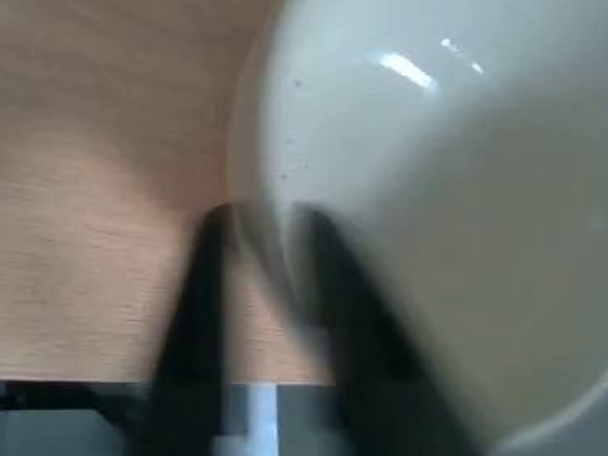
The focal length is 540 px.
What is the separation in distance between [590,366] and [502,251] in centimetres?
4.1

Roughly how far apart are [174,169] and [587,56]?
0.118 meters

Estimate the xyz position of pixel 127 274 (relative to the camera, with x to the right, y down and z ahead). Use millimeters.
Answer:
(-47, 12, 136)

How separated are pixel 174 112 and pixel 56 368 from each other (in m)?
0.075

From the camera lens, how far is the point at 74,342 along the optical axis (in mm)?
127

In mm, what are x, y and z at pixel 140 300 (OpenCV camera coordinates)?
(-44, 20, 138)

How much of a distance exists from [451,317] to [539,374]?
0.029 metres

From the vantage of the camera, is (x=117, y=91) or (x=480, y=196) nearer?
(x=117, y=91)

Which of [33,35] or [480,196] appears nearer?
[33,35]

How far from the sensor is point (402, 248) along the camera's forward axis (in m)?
0.173

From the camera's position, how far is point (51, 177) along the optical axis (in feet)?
0.409

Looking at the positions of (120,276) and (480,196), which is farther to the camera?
(480,196)

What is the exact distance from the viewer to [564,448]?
0.558 metres

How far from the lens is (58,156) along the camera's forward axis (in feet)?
0.413

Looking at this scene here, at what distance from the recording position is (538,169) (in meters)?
0.174

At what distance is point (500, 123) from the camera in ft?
0.561

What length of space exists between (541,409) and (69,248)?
13.6 centimetres

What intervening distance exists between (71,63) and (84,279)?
0.181 feet

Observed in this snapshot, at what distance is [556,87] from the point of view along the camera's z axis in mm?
164

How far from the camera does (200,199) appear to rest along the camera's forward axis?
0.151 meters

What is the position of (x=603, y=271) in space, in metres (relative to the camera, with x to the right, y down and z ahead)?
(0.089, 0.013, 0.172)
